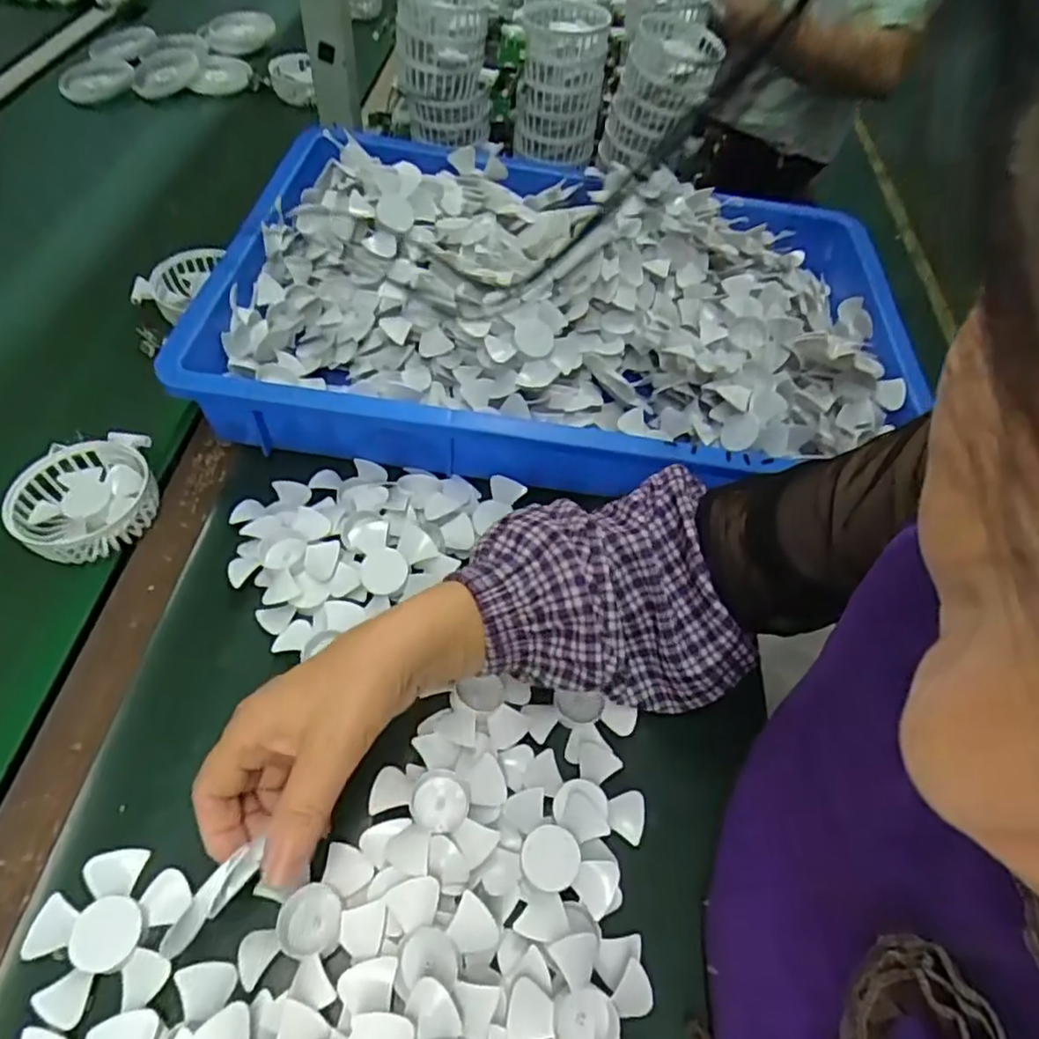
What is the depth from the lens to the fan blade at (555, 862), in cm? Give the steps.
Edges: (542, 786), (542, 945)
Real size across the line of sight ≈ 8.6 cm
Size in pixels = 945 - 786 = 159 px
Focal length ≈ 650 px
Distance from the camera = focal length × real size / size in pixels = 650 × 8.6 / 159 = 35.2 cm
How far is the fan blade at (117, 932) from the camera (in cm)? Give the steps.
Edges: (177, 869), (49, 1038)
Real size across the line of sight ≈ 10.5 cm
Size in pixels = √((177 - 49)² + (1038 - 869)²) = 212 px
Distance from the camera = focal length × real size / size in pixels = 650 × 10.5 / 212 = 32.2 cm
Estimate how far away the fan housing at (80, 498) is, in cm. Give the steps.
Edges: (2, 501), (159, 500)
Real size across the line of sight ≈ 11.1 cm
Size in pixels = √((159 - 2)² + (501 - 500)²) = 157 px
Distance from the camera = focal length × real size / size in pixels = 650 × 11.1 / 157 = 46.0 cm
